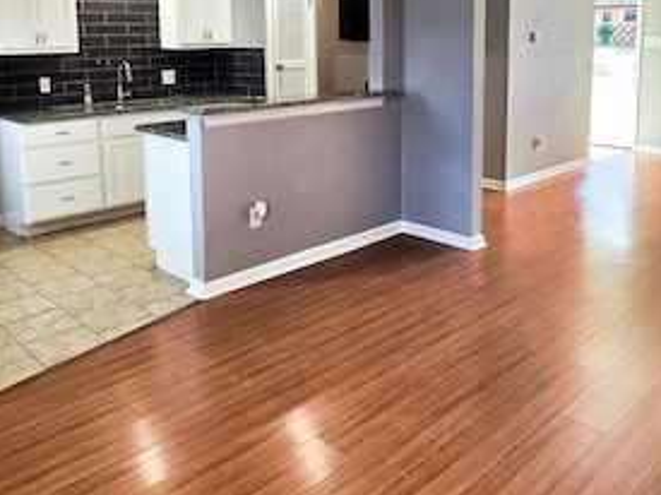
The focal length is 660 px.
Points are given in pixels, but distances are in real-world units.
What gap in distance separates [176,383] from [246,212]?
1.24 meters

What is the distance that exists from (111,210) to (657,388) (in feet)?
13.4

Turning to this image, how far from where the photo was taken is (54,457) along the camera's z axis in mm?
2537

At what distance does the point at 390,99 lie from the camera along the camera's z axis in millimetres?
4535

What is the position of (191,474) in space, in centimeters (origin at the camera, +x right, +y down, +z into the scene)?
(-47, 75, 244)

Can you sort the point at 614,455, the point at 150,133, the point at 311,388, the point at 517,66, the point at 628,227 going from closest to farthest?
the point at 614,455
the point at 311,388
the point at 150,133
the point at 628,227
the point at 517,66

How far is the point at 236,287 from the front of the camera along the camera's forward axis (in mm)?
3992

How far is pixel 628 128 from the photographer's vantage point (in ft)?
25.4

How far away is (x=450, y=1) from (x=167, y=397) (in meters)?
2.94

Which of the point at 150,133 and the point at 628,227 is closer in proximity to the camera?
the point at 150,133

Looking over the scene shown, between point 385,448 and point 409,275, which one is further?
point 409,275

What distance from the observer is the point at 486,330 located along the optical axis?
134 inches

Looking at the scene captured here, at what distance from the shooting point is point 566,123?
6655 millimetres

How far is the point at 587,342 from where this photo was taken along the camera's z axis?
327cm

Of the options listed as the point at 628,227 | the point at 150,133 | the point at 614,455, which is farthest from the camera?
the point at 628,227

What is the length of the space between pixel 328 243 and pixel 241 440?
2.02m

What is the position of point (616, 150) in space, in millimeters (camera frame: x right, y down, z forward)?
(3432, -1203, 7738)

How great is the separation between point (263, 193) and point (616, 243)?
2.48 meters

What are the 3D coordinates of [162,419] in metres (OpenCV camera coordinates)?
(-0.65, 0.64, 2.75)

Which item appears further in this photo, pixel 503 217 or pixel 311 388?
pixel 503 217

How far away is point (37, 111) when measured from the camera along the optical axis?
5135 millimetres

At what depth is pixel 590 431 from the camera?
2617 millimetres

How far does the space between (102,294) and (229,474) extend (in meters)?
1.84
